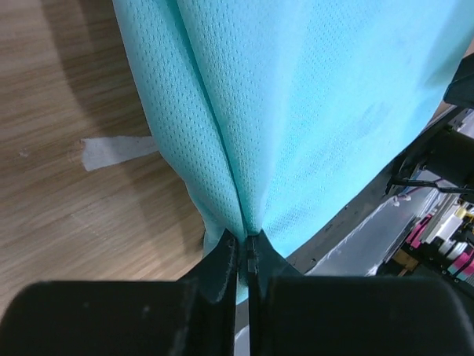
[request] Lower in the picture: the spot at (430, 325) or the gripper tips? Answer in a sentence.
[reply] The spot at (430, 325) is lower in the picture.
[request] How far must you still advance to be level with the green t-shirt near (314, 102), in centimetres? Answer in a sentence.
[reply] The approach-axis offset between the TCP and the green t-shirt near (314, 102) is 3.9 centimetres.
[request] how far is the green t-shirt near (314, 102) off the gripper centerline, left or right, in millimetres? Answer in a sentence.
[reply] The sideways correction needed to align the end effector with the green t-shirt near (314, 102) is 32 millimetres right.
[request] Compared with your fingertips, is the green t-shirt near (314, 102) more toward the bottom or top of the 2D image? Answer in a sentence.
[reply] The green t-shirt near (314, 102) is closer to the top edge than the fingertips.
